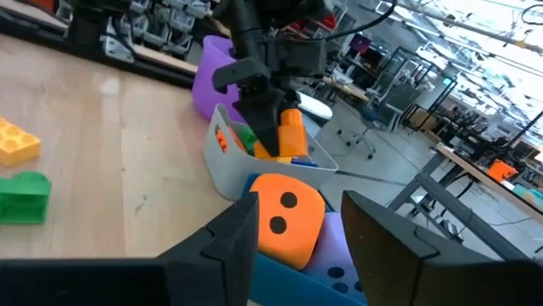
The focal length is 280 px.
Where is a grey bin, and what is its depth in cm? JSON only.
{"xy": [232, 165], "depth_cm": 35.5}
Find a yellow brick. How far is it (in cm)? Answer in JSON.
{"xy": [19, 144], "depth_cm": 26.5}
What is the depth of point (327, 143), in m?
3.68
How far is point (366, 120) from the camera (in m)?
3.80
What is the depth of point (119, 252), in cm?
25.0
